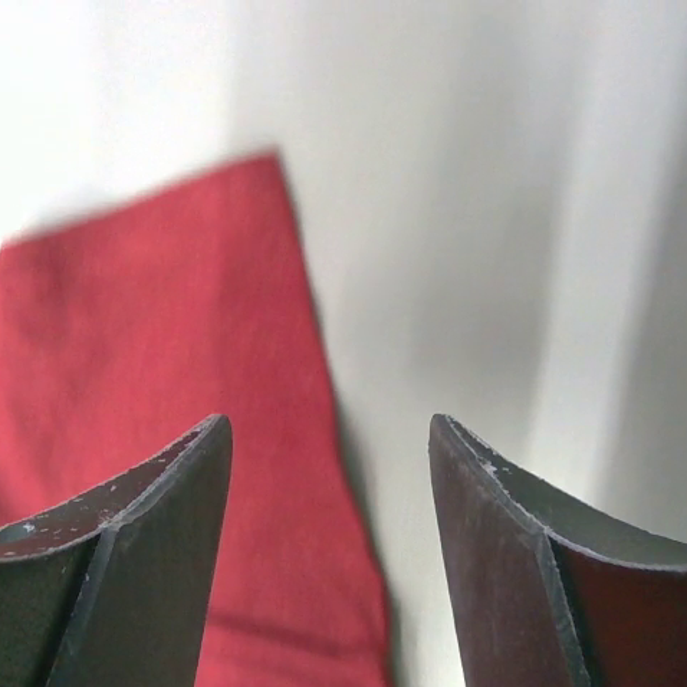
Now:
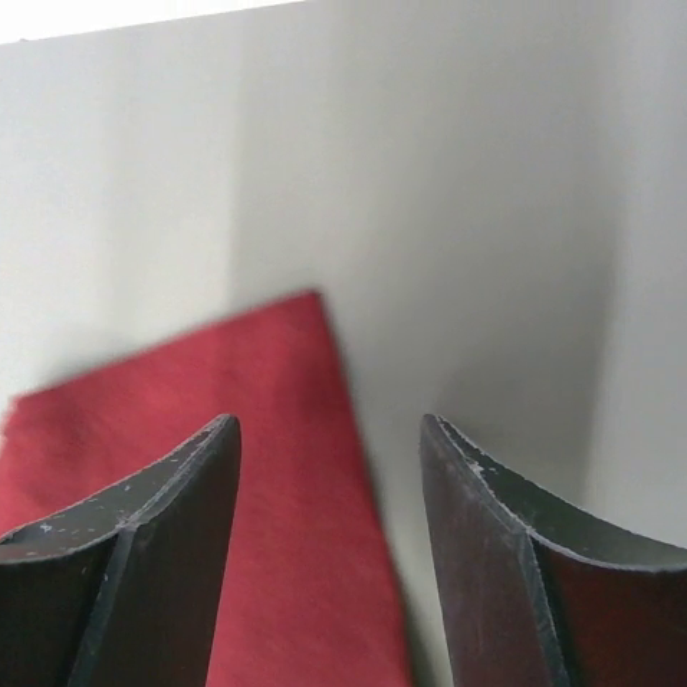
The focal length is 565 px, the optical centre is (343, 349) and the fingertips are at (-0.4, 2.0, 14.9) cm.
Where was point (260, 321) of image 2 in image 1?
[225, 177]
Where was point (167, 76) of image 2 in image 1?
out of view
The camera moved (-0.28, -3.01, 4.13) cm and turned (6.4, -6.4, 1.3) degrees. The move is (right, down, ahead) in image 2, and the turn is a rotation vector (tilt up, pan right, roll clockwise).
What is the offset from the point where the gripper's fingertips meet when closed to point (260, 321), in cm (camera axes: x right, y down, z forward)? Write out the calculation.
Match in image 1: (225, 177)
Lens distortion: small
Corrected for the turn = (225, 177) rotated by (-6.4, 6.4, -1.3) degrees = (289, 248)
Parallax in y = 248 - 321 = -73 px
Pixels from centre = 248 - 349 = -101 px
Depth = (focal length * move down - pixels from centre * move ahead) / parallax = (565 * (-3.01) - (-101) * 4.13) / (-73) = (-1700.65 - (-417.13)) / (-73) = -1283.52 / (-73) = 17.6 cm
Right of the camera = (x - centre x) * depth / focal length = (260 - 343) * 17.6 / 565 = -2.6 cm
Down from the camera = (y - centre y) * depth / focal length = (321 - 349) * 17.6 / 565 = -0.9 cm
From the fingertips = (right, down, depth) - fingertips = (-2.6, -0.9, 17.6) - (-0.4, 2.0, 14.9) = (-2.2, -2.9, 2.7) cm
Between the fingers? no
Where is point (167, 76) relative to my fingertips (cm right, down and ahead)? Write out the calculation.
Match in image 1: out of view, so can't triangulate
Estimated depth ≈ 18.1 cm
Right of the camera = (x - centre x) * depth / focal length = (167 - 343) * 18.1 / 565 = -5.6 cm
Down from the camera = (y - centre y) * depth / focal length = (76 - 349) * 18.1 / 565 = -8.7 cm
From the fingertips = (right, down, depth) - fingertips = (-5.6, -8.7, 18.1) - (-0.4, 2.0, 14.9) = (-5.2, -10.7, 3.2) cm
Between the fingers? no
